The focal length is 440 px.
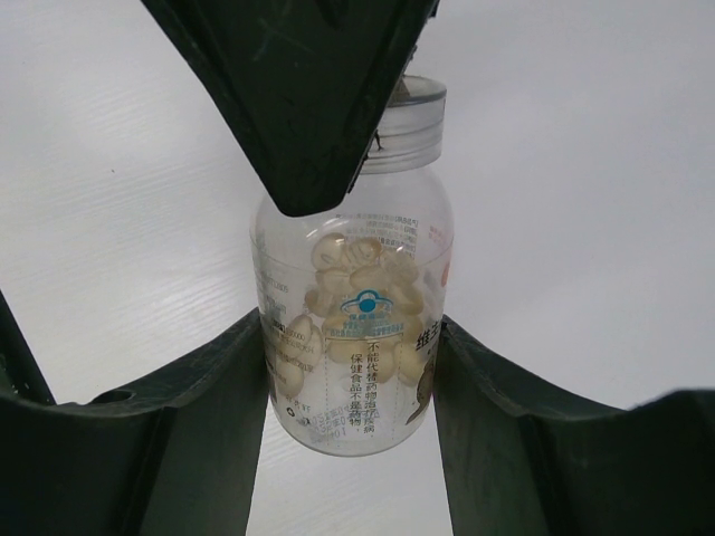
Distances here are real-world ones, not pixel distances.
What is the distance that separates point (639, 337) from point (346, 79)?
0.439m

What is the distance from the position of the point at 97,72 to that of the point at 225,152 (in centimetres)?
10.3

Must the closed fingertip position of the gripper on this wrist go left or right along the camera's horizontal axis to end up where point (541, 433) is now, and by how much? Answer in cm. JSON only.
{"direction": "right", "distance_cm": 2.5}

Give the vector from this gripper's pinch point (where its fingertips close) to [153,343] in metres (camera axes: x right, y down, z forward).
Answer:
(-0.148, 0.038, 0.171)

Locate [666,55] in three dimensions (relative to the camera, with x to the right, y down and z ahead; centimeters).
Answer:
(29.5, -20.4, 41.5)

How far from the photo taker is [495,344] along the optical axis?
1.238ft

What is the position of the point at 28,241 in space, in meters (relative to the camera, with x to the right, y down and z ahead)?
(-0.231, -0.018, 0.303)

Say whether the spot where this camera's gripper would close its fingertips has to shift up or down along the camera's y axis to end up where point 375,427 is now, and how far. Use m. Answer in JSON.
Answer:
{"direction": "down", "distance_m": 0.023}

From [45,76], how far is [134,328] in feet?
0.617

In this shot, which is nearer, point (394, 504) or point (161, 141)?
point (161, 141)

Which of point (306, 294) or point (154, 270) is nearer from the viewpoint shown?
point (306, 294)

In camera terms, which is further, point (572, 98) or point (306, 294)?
point (572, 98)

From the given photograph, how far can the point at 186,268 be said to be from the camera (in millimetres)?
324

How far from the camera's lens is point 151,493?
6.6 centimetres

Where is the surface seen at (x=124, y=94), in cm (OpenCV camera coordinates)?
(-17.0, -12.6, 31.4)

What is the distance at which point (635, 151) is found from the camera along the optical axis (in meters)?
0.407

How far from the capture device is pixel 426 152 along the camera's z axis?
88 mm

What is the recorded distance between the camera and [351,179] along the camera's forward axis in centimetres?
8.3

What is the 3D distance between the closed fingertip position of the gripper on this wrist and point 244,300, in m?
0.203

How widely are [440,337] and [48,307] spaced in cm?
30.4

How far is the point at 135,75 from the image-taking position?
0.316 m

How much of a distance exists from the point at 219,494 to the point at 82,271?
27.8 cm

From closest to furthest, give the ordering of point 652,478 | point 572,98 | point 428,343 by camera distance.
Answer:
1. point 652,478
2. point 428,343
3. point 572,98

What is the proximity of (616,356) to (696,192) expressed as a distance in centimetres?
18.2

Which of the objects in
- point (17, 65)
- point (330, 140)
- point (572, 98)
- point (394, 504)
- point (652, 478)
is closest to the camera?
point (652, 478)

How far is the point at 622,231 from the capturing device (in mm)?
404

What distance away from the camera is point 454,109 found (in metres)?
0.367
